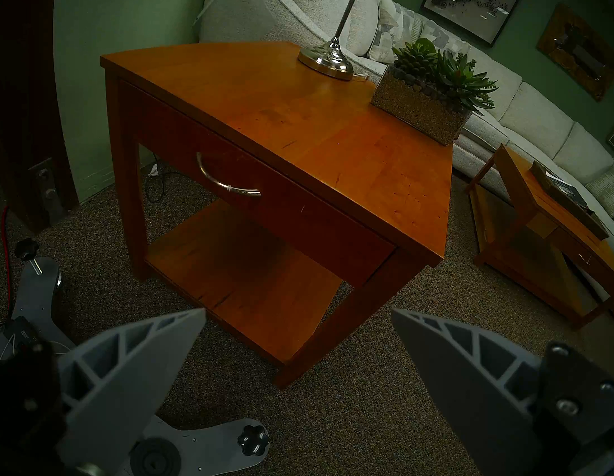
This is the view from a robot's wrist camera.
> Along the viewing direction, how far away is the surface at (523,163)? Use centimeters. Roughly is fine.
162cm
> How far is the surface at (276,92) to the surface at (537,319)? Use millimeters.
1710mm
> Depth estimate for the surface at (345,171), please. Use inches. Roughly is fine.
13in
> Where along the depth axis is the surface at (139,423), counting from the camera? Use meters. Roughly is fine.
0.06m
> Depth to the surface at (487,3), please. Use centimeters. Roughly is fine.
197cm
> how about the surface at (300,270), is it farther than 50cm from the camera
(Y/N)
Y
